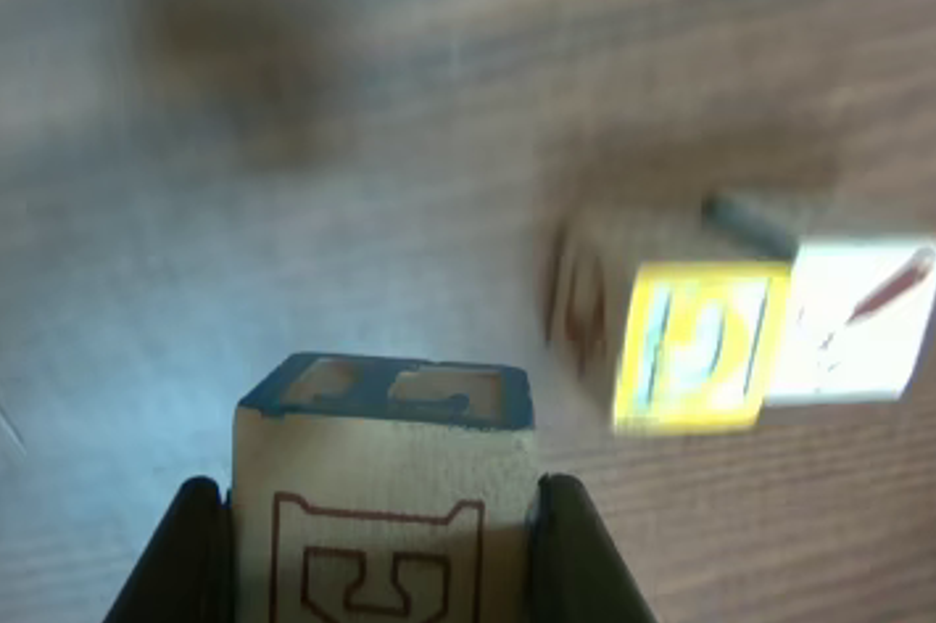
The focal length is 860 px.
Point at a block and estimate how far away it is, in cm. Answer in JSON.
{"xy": [383, 444], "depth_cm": 8.8}
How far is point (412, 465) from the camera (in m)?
0.09
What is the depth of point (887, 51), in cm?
17.2
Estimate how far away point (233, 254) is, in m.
0.16
